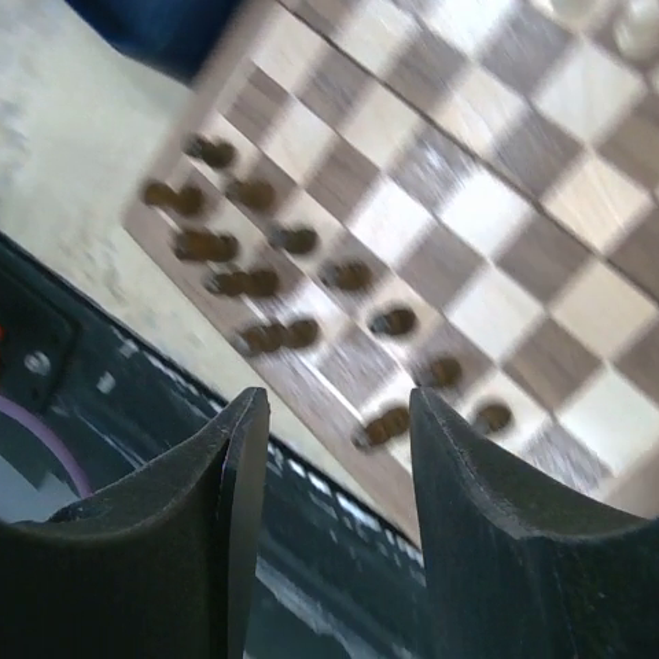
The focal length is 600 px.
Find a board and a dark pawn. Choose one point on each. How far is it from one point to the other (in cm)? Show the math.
Board: pixel (647, 260), depth ≈ 22.1 cm
Dark pawn: pixel (214, 151), depth ≈ 28.6 cm
Gap in the image plane ≈ 18.6 cm
Depth gap = 28.6 − 22.1 = 6.5 cm
Distance = √(gap in the image plane² + depth gap²) = √(18.6² + 6.5²) = 19.7 cm
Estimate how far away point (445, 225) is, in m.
0.253
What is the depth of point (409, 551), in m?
0.291
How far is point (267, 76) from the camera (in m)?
0.286
